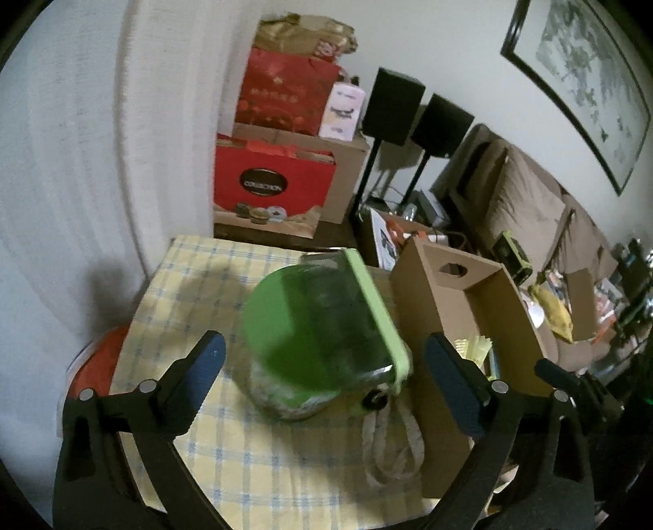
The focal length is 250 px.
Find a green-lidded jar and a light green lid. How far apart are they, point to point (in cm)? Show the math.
Green-lidded jar: pixel (294, 350), depth ~ 14.9 cm
Light green lid: pixel (367, 314), depth ~ 15.1 cm
Offset in the image plane ~ 5.0 cm
Depth offset = 15.1 - 14.9 = 0.2 cm
Total distance = sqrt(offset in the image plane**2 + depth offset**2) = sqrt(5.0**2 + 0.2**2) = 5.0 cm
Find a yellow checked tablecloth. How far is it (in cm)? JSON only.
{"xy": [229, 456], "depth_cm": 18.6}
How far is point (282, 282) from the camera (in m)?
0.182
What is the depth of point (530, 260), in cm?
87.1
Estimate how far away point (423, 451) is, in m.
0.212
